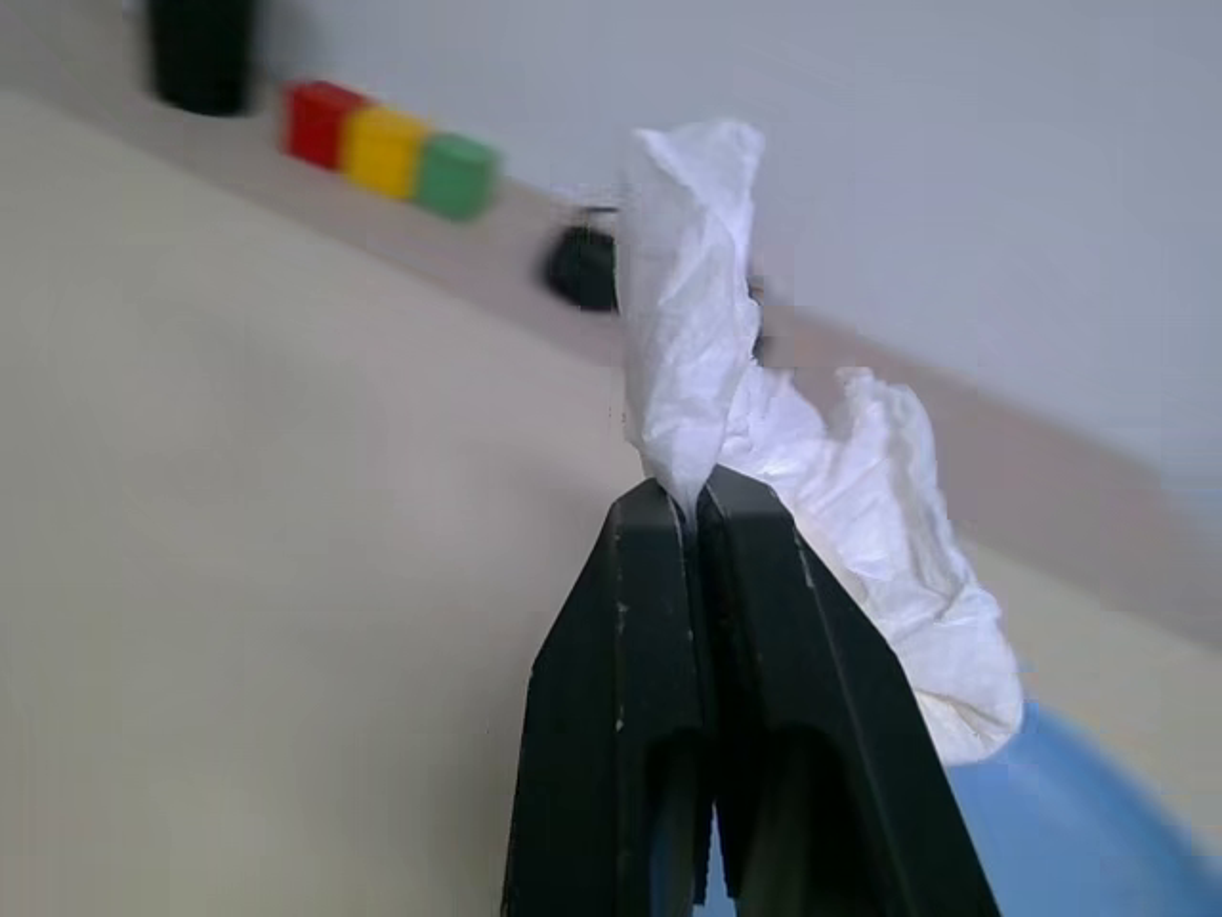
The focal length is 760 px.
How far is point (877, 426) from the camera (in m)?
0.141
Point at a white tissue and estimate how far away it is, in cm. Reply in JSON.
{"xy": [854, 478], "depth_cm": 13.6}
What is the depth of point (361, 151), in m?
0.482
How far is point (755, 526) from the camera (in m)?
0.075
